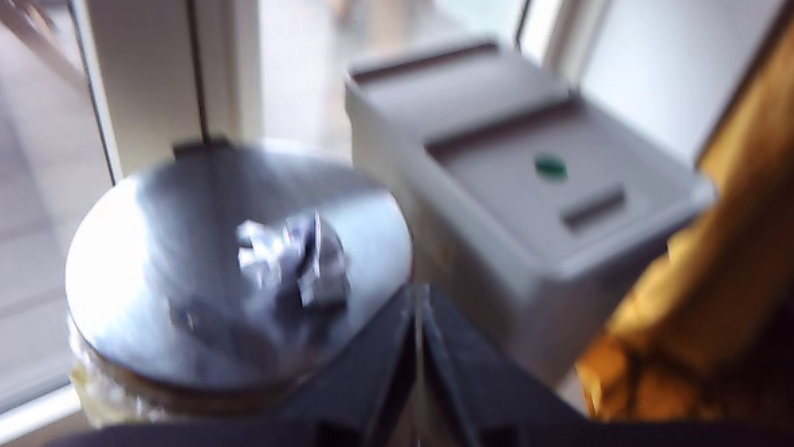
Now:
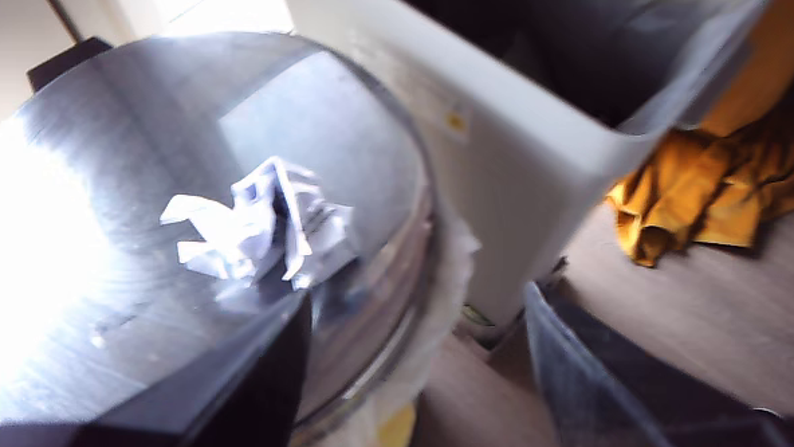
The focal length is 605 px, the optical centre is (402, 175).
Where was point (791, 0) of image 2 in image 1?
[756, 253]
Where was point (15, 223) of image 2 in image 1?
[136, 224]
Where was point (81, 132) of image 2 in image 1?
[195, 183]
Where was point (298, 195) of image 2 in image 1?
[323, 239]
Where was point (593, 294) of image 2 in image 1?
out of view
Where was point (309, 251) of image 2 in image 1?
[318, 275]
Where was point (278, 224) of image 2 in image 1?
[303, 260]
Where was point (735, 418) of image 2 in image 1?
on the gripper
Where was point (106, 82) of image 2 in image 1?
[220, 159]
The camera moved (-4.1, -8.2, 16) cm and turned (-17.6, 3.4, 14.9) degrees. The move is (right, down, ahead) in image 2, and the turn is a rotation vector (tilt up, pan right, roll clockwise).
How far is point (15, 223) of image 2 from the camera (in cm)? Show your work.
Same point in image 1: (136, 224)
Lens distortion: small
Corrected for the turn = (136, 224) rotated by (17.6, -3.4, -14.9) degrees = (89, 112)
Shift in y = 112 - 223 = -111 px
Pixels from centre = 112 - 175 = -63 px
Depth = (focal length * move down - pixels from centre * move ahead) / shift = (605 * (-8.2) - (-63) * 16) / (-111) = (-4961 - (-1008)) / (-111) = -3953 / (-111) = 35.6 cm
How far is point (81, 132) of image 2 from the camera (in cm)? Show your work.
Same point in image 1: (195, 183)
Lens distortion: small
Corrected for the turn = (195, 183) rotated by (17.6, -3.4, -14.9) degrees = (132, 54)
Shift in y = 54 - 132 = -78 px
Pixels from centre = 54 - 175 = -121 px
Depth = (focal length * move down - pixels from centre * move ahead) / shift = (605 * (-8.2) - (-121) * 16) / (-78) = (-4961 - (-1936)) / (-78) = -3025 / (-78) = 38.8 cm
